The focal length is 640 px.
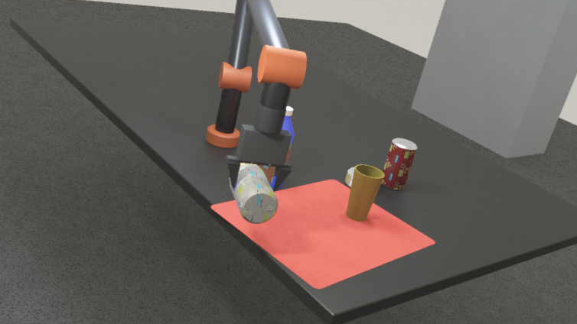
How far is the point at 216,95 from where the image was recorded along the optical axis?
1994 millimetres

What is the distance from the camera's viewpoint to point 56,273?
202.8cm

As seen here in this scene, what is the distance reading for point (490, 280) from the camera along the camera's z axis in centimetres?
261.2

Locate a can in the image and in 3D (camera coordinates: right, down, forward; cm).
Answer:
[399, 163], at (27.7, 0.5, 159.8)

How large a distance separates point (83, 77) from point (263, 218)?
0.968 m

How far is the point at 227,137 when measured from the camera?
1615 millimetres

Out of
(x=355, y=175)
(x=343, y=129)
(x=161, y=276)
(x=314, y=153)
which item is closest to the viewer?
(x=355, y=175)

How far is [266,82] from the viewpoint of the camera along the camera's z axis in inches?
43.18

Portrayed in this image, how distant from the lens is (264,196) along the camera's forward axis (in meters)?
1.135

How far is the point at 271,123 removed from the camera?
3.685 feet

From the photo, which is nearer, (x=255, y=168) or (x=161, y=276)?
(x=255, y=168)

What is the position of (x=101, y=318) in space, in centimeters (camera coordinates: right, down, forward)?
(-54.6, 45.7, 188.3)

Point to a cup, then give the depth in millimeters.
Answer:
(363, 191), 1386 millimeters

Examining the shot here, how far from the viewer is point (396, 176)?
1.611 metres

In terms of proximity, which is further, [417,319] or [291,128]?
[417,319]

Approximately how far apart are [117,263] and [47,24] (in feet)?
2.884

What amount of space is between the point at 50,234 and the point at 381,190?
1.223 m

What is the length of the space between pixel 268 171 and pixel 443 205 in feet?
1.544

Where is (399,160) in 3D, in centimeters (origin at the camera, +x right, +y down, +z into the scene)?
(27.9, -0.3, 159.5)

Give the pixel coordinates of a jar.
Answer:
[254,195]
